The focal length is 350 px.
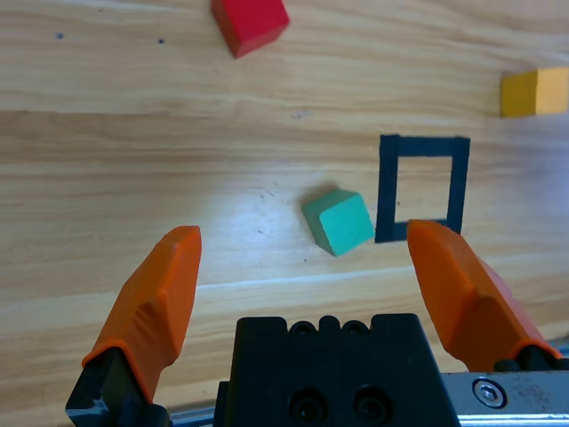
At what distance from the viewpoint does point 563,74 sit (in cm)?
31.8

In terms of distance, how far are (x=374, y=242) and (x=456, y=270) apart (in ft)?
0.789

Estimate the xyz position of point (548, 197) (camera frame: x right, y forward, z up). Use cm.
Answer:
(30.0, 39.1, 2.1)

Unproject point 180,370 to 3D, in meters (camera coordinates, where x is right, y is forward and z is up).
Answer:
(-0.091, 0.307, -0.136)

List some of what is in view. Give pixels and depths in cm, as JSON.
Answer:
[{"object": "green cube", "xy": [338, 221], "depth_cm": 28.0}, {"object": "red cube", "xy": [250, 23], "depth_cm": 23.6}]

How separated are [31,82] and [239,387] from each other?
27.4 centimetres

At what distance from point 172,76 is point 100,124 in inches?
2.56

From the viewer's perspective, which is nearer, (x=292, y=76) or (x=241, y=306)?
(x=292, y=76)

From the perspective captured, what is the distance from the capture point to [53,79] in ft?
0.804

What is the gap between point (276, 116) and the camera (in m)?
0.293

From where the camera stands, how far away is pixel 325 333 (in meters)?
0.078

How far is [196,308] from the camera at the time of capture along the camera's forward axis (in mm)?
301

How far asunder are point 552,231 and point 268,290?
34.1 cm

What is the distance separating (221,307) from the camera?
308mm

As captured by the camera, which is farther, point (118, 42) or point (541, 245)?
point (541, 245)

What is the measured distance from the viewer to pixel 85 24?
9.64 inches

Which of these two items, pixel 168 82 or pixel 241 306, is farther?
pixel 241 306

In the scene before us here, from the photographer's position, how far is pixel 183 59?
26.6 cm
